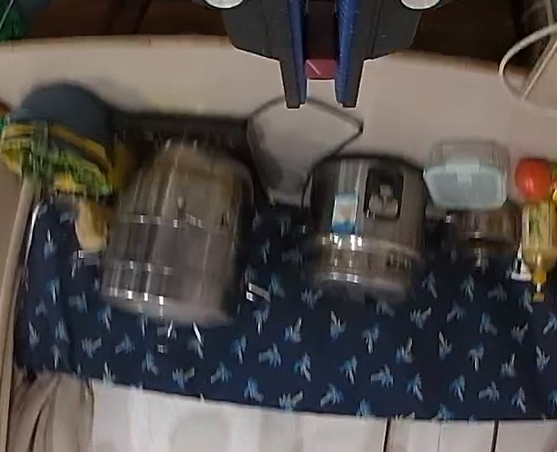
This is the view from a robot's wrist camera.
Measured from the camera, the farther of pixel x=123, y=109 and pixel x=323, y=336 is pixel x=323, y=336.
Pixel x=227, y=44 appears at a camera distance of 0.716 metres.
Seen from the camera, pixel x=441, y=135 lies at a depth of 0.858 metres.
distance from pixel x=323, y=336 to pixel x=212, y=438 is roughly 0.412 metres
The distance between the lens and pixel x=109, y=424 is 1.282 metres.
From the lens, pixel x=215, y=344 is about 1.185 metres away.
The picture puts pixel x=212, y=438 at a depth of 1.237 metres.
